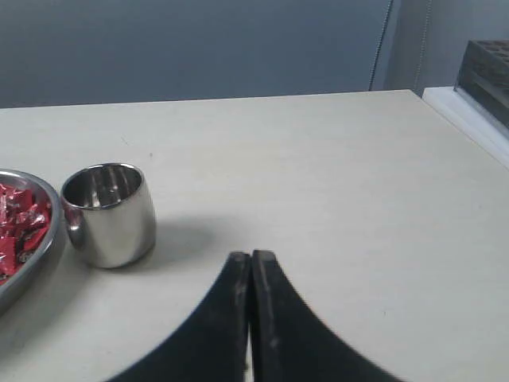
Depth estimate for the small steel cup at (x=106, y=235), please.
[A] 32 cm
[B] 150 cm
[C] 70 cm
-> [A] 32 cm
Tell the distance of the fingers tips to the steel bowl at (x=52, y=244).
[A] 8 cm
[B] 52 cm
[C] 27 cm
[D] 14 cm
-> [C] 27 cm
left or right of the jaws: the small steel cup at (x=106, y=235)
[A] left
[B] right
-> [A] left
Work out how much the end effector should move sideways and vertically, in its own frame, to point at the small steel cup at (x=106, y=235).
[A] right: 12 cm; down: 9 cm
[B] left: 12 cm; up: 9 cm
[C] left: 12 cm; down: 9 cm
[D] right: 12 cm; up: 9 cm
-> [C] left: 12 cm; down: 9 cm
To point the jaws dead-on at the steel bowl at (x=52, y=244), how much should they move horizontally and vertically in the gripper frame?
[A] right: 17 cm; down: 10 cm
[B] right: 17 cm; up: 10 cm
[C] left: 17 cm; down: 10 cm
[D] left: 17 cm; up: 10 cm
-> [C] left: 17 cm; down: 10 cm
